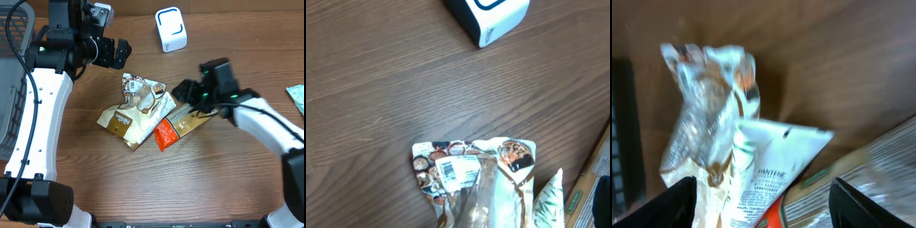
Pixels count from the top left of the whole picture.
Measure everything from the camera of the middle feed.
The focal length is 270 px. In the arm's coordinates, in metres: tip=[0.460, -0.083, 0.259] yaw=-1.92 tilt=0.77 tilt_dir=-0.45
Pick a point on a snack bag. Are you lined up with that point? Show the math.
Snack bag: at (475, 187)
Where the gripper would land if it went straight down: (423, 185)
Error right in the picture ~ 0.058 m
Error up in the picture ~ -0.002 m
Picture right, in the arm's axes = (cos(yaw), sin(yaw)) = (cos(-1.92), sin(-1.92)) = (-0.342, -0.940)
Picture up, in the arm's axes = (-sin(yaw), cos(yaw)) = (0.940, -0.342)
Move = error right * picture right + error up * picture up = 0.058 * (-0.342, -0.940) + (-0.002) * (0.940, -0.342) = (-0.022, -0.054) m
Target = tip + move = (0.460, -0.083) + (-0.022, -0.054) = (0.438, -0.137) m
Distance to move = sqrt((-0.022)**2 + (-0.054)**2) = 0.058 m
Lined up (within 0.02 m)? 0.058 >= 0.02, so no
